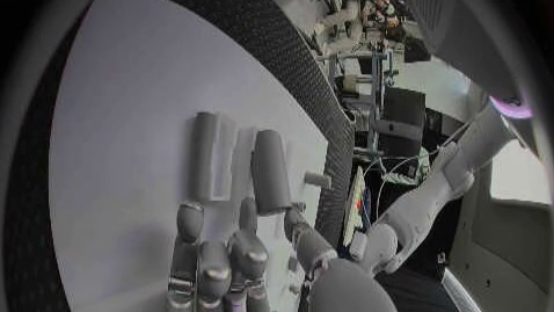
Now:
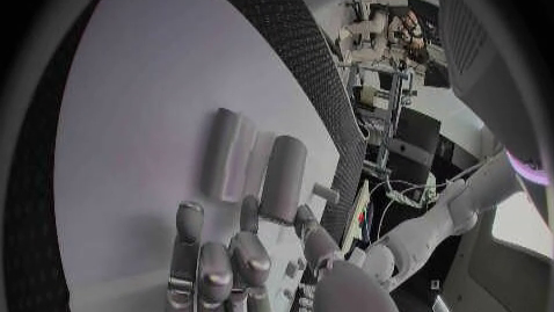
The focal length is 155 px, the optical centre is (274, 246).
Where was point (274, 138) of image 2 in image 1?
[255, 134]
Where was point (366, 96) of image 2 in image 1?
[349, 85]
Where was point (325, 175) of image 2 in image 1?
[315, 163]
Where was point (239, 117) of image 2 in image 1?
[218, 118]
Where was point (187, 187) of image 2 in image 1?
[176, 193]
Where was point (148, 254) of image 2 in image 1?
[145, 264]
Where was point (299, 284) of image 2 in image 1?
[304, 282]
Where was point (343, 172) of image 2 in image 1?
[334, 158]
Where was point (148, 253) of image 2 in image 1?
[145, 263]
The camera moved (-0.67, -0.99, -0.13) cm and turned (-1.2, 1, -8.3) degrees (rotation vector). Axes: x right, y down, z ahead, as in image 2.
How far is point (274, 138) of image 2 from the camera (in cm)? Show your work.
In image 1: (255, 134)
Lens distortion: too large to triangulate
Estimated depth ≈ 12.9 cm
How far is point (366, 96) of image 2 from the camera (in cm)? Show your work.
In image 1: (349, 85)
Lens distortion: too large to triangulate
Estimated depth ≈ 83.6 cm
